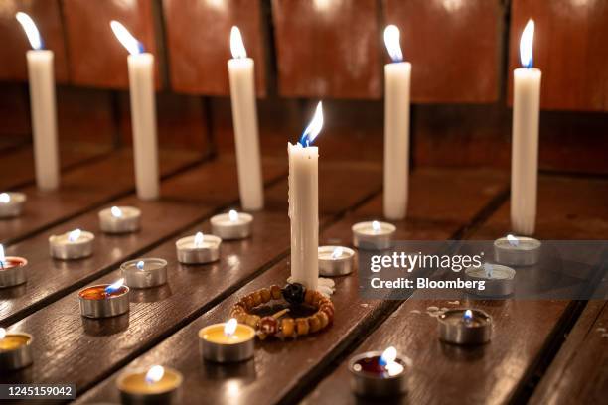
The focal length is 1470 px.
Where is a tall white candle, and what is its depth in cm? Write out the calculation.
Position in the image: (525, 139)
Edges: (523, 234), (531, 20)
Apparent size = sqrt((531 - 523)^2 + (234 - 20)^2) = 214 px
Actual size ≈ 18.4 cm
Distance = focal length * actual size / apparent size = 1470 * 18.4 / 214 = 126.4 cm
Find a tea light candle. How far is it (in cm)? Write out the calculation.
Position in the image: (380, 373)
Edges: (351, 375), (409, 370)
Apparent size = sqrt((409 - 351)^2 + (375 - 370)^2) = 58 px
Actual size ≈ 3.9 cm
Distance = focal length * actual size / apparent size = 1470 * 3.9 / 58 = 98.8 cm
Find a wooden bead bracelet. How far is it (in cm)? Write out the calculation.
Position in the image: (285, 323)
Edges: (230, 311), (333, 311)
Apparent size = 333 - 230 = 103 px
Actual size ≈ 7.4 cm
Distance = focal length * actual size / apparent size = 1470 * 7.4 / 103 = 105.6 cm
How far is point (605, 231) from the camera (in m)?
1.261
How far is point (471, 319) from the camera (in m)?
1.051
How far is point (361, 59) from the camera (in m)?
1.472
